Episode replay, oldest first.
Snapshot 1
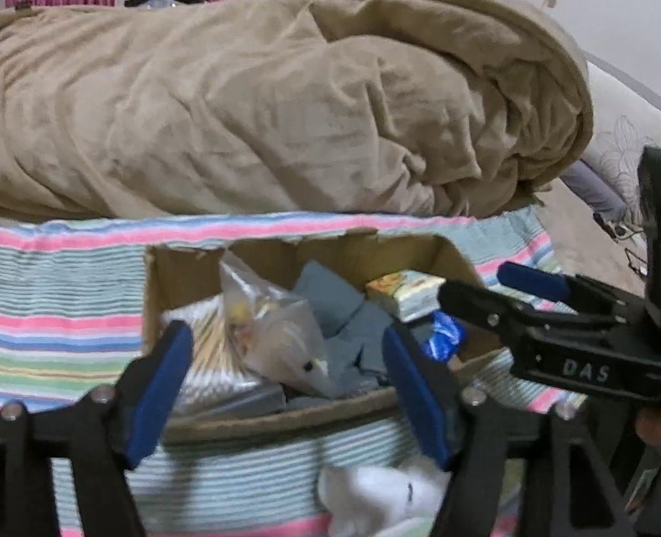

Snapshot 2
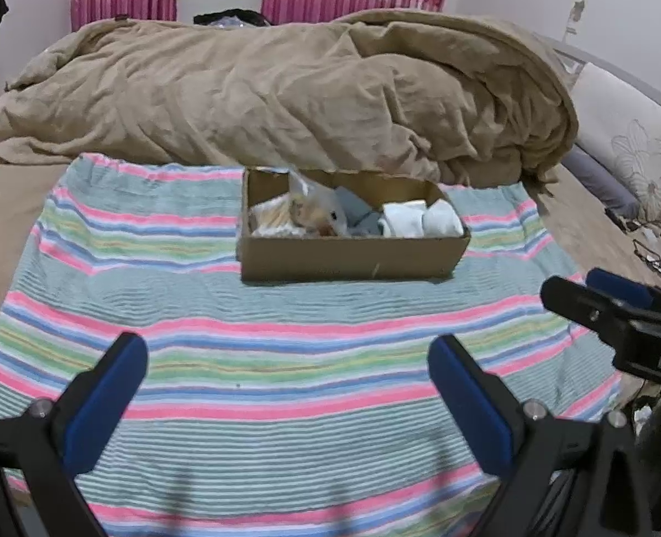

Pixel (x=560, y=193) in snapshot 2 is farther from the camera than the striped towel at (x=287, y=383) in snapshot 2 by 59.3 centimetres.
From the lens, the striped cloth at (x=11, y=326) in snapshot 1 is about 18.5 centimetres away.
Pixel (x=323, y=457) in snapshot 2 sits 23.0 centimetres from the camera.
